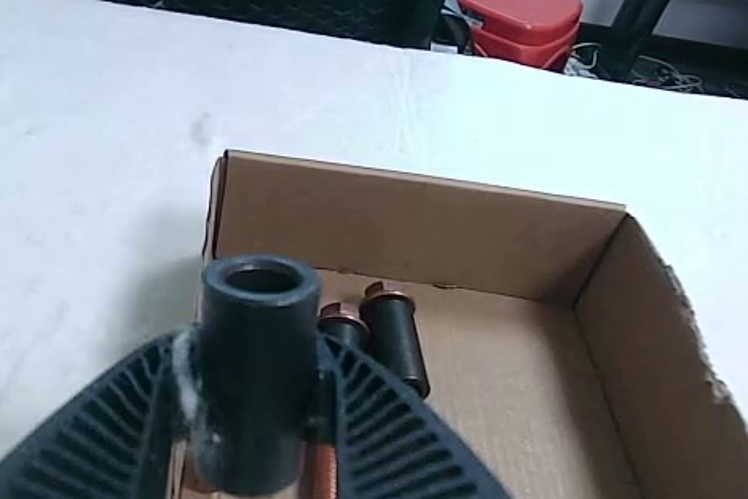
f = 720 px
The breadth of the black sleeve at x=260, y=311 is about 24 mm.
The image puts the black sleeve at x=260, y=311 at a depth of 112 mm.
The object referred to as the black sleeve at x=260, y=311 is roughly 41 mm long.
